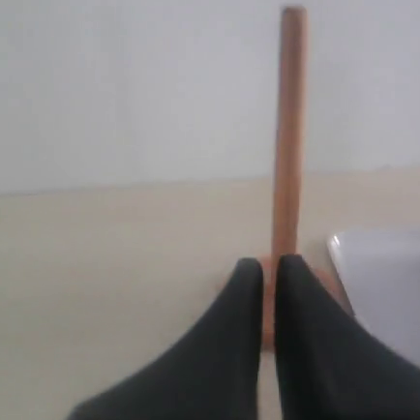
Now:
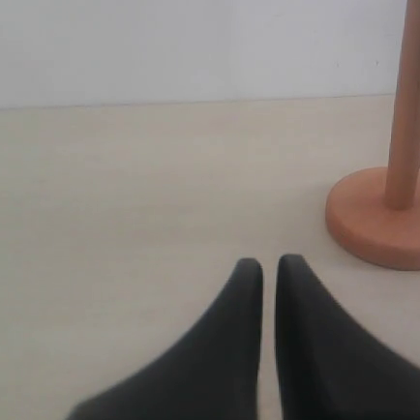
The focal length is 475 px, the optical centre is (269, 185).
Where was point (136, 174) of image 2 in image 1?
[56, 276]
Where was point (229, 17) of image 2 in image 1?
[135, 126]
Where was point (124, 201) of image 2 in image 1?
[47, 306]
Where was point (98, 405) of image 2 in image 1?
on the gripper
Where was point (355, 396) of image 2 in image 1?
on the gripper
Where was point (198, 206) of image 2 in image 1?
[116, 305]
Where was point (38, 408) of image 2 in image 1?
out of view
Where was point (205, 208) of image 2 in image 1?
[122, 307]
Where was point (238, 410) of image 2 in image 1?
on the gripper
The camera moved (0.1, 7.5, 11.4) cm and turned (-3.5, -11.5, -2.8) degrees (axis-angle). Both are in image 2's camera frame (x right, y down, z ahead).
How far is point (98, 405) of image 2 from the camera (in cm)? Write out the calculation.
Match in image 1: it moves with the camera, so can't triangulate
Estimated depth ≈ 5.5 cm
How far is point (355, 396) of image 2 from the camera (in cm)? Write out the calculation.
Match in image 1: it moves with the camera, so can't triangulate
Estimated depth ≈ 5.8 cm
